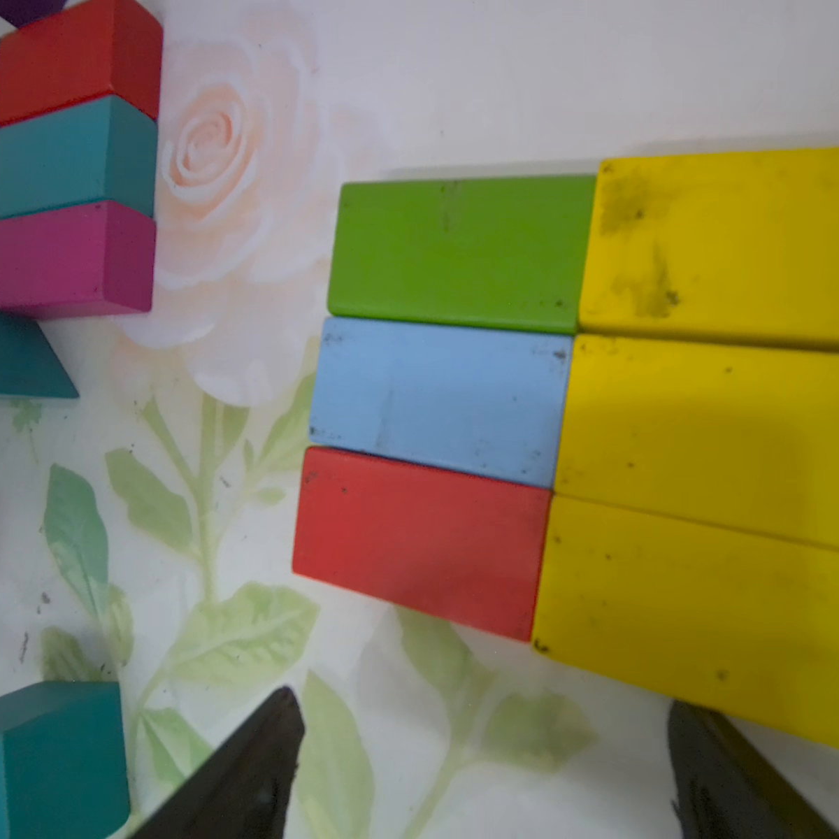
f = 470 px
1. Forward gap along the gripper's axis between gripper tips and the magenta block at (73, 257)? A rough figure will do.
approx. 9 centimeters
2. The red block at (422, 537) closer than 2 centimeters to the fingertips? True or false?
false
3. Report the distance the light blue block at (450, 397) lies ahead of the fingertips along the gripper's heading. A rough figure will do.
approx. 3 centimeters
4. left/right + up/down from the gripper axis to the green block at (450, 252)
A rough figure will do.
left: 1 centimeter, then up: 8 centimeters
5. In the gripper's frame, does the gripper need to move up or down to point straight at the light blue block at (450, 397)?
up
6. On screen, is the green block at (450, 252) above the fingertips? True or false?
true
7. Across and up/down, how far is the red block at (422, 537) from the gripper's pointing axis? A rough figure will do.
left: 1 centimeter and up: 2 centimeters
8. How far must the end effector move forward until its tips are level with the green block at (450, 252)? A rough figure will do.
approx. 5 centimeters
